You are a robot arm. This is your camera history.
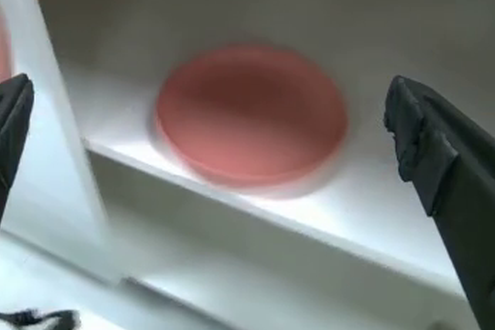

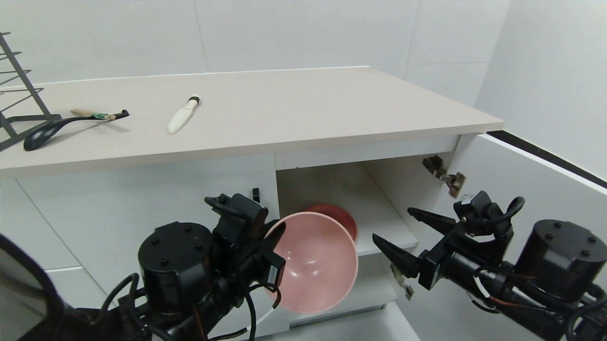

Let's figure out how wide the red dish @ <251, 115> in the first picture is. Probably around 0.16 m.
